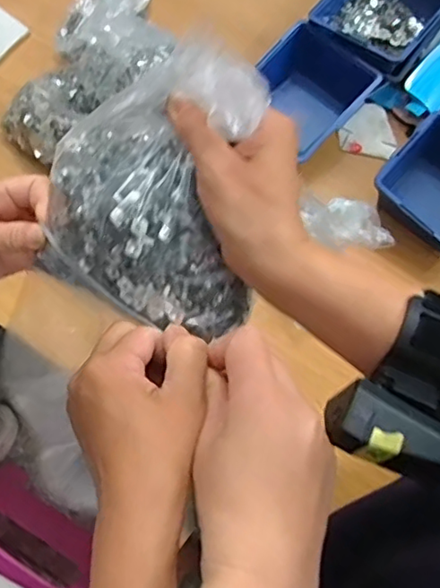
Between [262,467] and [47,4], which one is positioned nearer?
[262,467]

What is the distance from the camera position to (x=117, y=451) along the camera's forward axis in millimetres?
287

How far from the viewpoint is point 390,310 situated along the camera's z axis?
0.315 meters

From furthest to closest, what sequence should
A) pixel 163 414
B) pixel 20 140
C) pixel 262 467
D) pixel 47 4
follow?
pixel 47 4, pixel 20 140, pixel 163 414, pixel 262 467

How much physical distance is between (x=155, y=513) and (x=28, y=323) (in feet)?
1.307

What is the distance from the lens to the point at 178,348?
313 millimetres

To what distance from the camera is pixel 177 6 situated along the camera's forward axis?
74.6 cm

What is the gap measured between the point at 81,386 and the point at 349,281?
149 mm

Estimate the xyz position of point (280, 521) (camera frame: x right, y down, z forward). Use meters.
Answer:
(0.025, 0.096, 0.263)

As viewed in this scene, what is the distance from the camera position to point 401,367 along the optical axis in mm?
316

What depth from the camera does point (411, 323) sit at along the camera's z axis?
12.37 inches

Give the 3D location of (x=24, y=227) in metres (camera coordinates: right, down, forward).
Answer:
(-0.136, -0.046, 0.397)

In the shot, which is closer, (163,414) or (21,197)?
(163,414)

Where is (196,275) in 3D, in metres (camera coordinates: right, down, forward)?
(-0.014, -0.011, 0.333)

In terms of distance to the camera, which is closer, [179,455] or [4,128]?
[179,455]

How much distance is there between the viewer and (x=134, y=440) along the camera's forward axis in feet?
0.945

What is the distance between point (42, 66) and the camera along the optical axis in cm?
70.1

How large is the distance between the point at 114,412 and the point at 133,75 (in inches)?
16.54

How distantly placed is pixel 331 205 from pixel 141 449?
0.344 meters

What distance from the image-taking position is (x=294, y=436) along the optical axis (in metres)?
0.277

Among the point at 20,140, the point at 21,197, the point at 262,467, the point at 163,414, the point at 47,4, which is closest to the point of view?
the point at 262,467

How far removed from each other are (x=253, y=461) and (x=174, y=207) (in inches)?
5.48

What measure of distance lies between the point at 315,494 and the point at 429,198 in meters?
0.457
